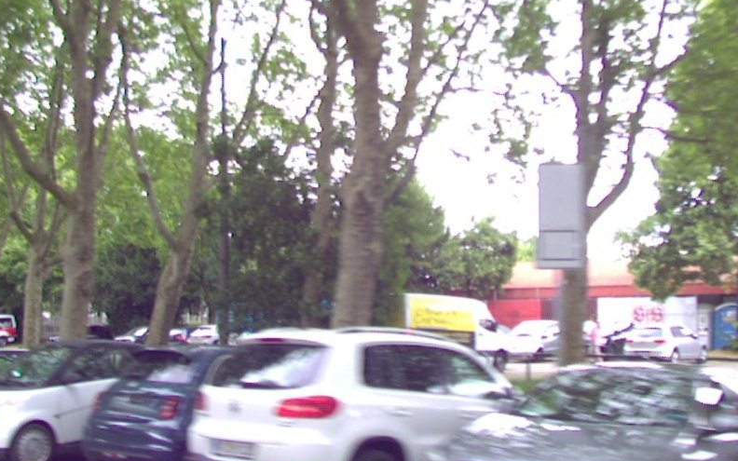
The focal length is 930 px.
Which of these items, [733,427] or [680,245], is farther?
[680,245]

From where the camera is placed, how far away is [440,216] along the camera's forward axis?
2490 cm

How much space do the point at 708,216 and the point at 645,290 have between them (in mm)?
3968

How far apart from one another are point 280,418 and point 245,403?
1.01ft

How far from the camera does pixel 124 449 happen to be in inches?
368

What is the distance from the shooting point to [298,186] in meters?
23.9

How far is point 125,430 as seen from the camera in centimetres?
936

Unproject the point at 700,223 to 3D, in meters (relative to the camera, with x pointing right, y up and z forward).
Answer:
(12.30, 0.22, 35.19)

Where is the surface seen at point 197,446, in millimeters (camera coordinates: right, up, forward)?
(-1441, -1757, 7616)

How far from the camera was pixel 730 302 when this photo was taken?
43.6m

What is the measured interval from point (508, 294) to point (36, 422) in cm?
3967

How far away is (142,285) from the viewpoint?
193 ft

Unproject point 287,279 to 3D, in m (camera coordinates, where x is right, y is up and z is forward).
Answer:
(-2.05, -1.20, 23.21)

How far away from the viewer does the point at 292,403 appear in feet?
23.8

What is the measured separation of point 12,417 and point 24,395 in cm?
33

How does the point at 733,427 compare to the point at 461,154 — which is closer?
the point at 733,427

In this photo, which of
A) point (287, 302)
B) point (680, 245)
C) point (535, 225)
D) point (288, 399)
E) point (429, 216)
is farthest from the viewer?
point (680, 245)

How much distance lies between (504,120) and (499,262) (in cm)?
1801

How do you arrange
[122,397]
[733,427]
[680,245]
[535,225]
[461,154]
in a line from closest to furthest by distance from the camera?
[733,427], [122,397], [535,225], [461,154], [680,245]

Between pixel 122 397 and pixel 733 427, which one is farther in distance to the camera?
pixel 122 397

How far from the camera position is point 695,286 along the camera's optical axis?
42.5 meters

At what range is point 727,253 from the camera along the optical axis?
113ft

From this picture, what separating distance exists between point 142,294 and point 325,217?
38541mm
